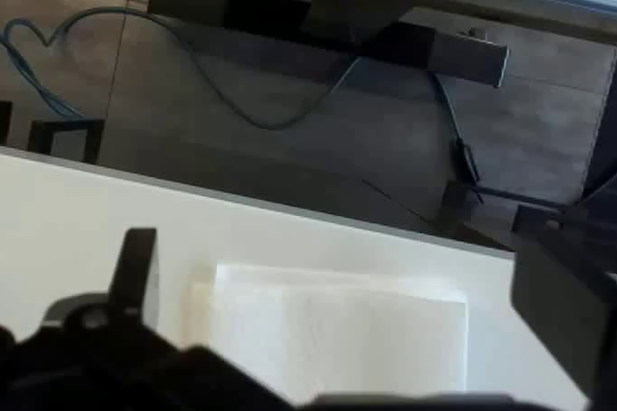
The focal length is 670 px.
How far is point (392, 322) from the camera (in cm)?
41.1
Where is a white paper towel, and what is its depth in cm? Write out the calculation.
Position in the image: (324, 331)
Opposite edges: (185, 328), (466, 347)
Size in pixels = √((466 - 185)² + (347 - 328)²) = 282 px
Physical size ≈ 17.4 cm
Distance = focal length · physical size / size in pixels = 670 · 17.4 / 282 = 41.3 cm
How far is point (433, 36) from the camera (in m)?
1.15
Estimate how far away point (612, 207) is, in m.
1.23
